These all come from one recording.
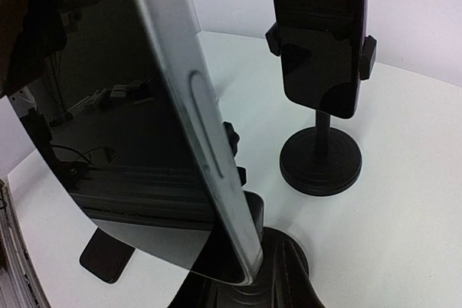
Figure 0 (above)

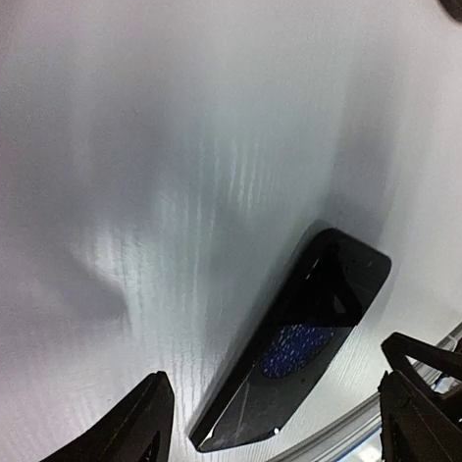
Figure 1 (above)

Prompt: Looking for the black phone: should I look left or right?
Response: Right

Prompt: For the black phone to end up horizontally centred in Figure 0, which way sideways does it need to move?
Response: Right

